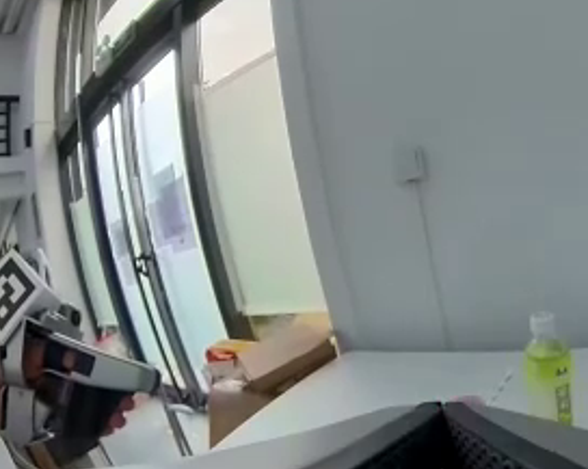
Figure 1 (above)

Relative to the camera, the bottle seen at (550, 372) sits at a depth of 10.6 inches.
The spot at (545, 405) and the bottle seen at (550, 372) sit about 1.9 inches from each other.
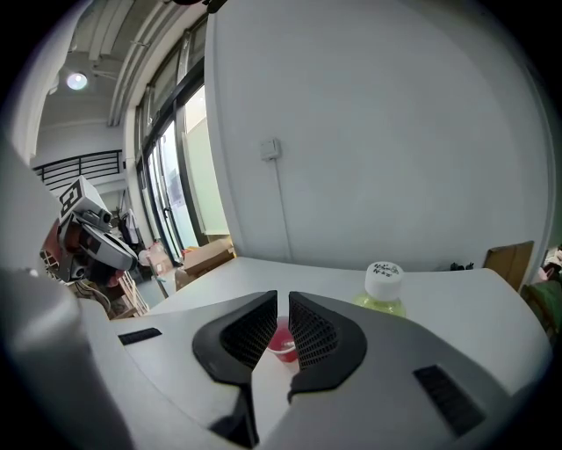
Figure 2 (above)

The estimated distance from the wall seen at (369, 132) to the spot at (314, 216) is 14.9 inches.
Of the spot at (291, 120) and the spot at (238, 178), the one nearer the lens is the spot at (291, 120).
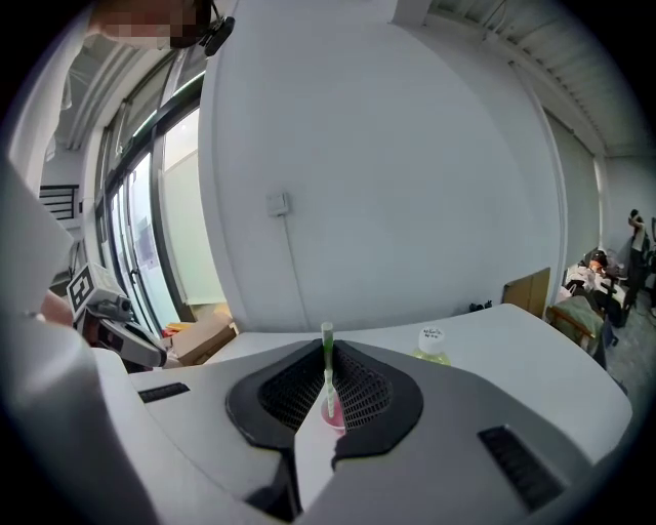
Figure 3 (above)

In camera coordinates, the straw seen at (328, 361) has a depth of 3.9 inches.
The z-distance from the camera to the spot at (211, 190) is 21.3 inches.
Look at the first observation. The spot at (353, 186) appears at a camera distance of 36.7 inches.
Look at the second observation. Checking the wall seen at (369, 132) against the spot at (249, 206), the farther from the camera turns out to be the spot at (249, 206).
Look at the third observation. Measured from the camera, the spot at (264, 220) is 22.3 inches away.
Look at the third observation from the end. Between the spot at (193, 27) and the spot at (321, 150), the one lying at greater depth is the spot at (193, 27).
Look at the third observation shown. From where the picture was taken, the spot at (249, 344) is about 20.8 inches away.
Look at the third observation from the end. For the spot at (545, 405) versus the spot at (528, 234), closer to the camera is the spot at (545, 405).
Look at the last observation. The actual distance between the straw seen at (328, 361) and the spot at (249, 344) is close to 23.1 inches.
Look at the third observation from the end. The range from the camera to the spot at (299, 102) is 39.7 inches.
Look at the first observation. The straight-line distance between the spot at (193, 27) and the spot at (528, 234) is 84.4 inches.
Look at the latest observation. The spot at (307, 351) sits 3.6 inches from the camera.
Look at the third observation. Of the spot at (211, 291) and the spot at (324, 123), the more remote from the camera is the spot at (211, 291).
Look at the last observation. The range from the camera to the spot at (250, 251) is 23.6 inches.
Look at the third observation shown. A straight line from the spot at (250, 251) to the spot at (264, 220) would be 5.7 inches long.
